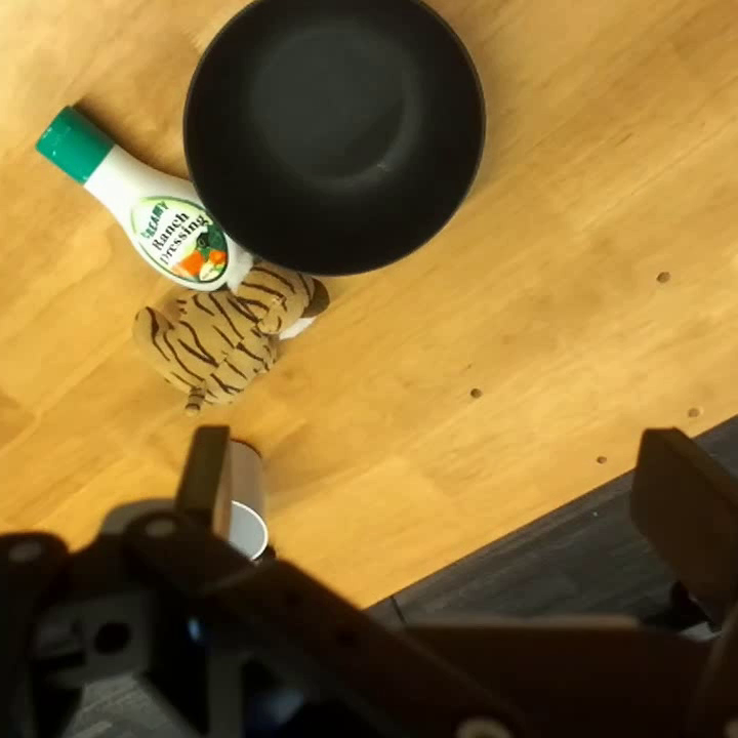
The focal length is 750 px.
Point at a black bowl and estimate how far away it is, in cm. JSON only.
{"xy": [333, 118], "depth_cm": 48.2}
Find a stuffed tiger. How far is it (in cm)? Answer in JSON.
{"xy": [211, 344], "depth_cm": 50.1}
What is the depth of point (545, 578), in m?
1.856
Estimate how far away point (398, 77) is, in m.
0.464
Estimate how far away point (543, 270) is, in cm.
53.8
